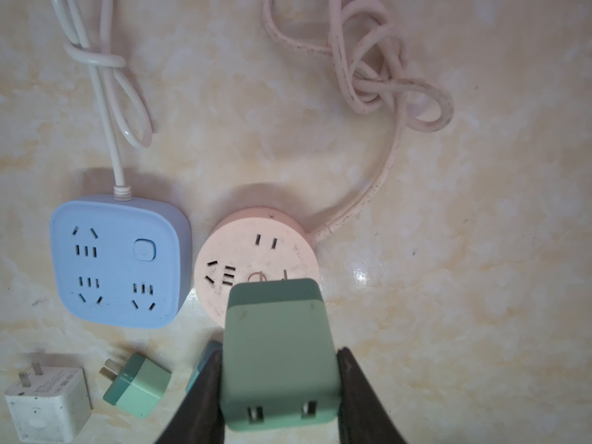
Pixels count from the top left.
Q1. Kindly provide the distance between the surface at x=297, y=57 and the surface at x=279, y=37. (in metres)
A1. 0.017 m

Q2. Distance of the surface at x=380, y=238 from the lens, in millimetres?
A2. 224 mm

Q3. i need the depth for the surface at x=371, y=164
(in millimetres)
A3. 206 mm

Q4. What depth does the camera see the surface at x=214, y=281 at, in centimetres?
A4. 19.2 cm

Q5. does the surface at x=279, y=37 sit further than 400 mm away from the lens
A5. nope

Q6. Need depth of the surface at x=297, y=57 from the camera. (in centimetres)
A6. 18.1 cm

